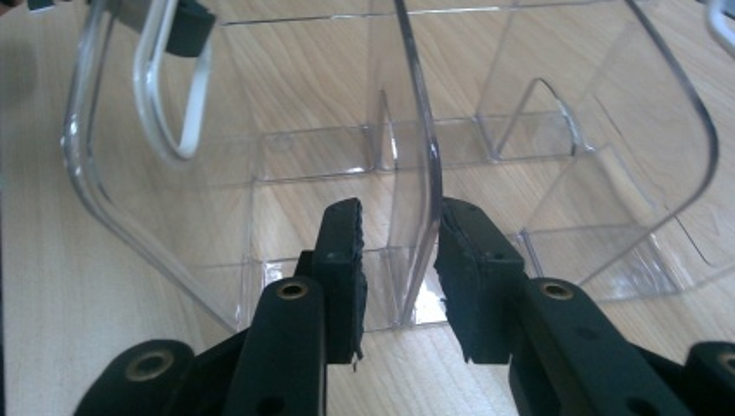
Assess if the point at (x=247, y=311) is at a larger distance from the camera than the point at (x=342, y=163). Yes or no?
no
What's the camera depth reading for the point at (x=657, y=316)?
20.2 centimetres
Answer this for the image: the point at (x=182, y=26) closer to the camera than the point at (x=472, y=247)? Yes or no?
no
Compute the depth of the point at (x=42, y=149) in camera coordinates.
25.6 centimetres
What's the camera's distance to the point at (x=527, y=312)?
6.8 centimetres
